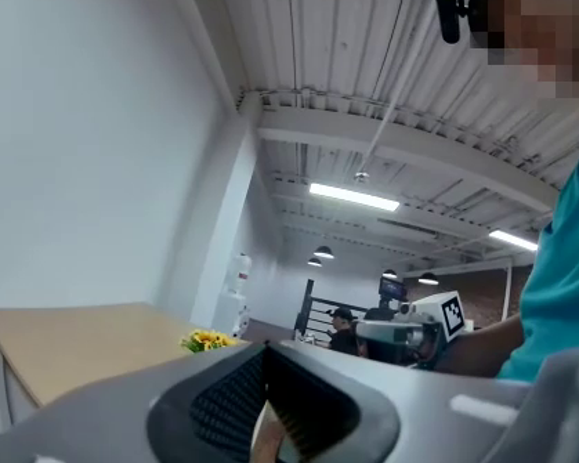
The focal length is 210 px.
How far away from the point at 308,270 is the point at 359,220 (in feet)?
5.50

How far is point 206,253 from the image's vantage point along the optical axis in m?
1.54

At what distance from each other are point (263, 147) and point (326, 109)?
1172mm

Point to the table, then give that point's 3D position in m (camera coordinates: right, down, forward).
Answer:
(89, 340), at (-0.705, 0.396, 0.483)

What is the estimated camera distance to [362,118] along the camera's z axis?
2040mm

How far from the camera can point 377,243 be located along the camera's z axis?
4733 mm

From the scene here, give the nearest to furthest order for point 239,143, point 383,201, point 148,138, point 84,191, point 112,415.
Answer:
point 112,415
point 84,191
point 148,138
point 239,143
point 383,201

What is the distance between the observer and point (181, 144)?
1293 mm

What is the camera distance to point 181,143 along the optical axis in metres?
1.29

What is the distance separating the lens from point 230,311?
6.917ft

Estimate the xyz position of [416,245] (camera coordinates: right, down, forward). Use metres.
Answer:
(3.036, 0.304, 4.711)

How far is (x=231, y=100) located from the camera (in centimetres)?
165.6

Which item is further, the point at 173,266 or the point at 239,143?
the point at 239,143

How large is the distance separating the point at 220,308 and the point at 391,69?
9.247 feet

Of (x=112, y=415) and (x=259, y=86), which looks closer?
(x=112, y=415)

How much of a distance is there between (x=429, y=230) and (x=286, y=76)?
3.83m

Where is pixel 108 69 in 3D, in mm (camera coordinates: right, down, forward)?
(-780, -761, 593)

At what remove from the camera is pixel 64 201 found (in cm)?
56.7
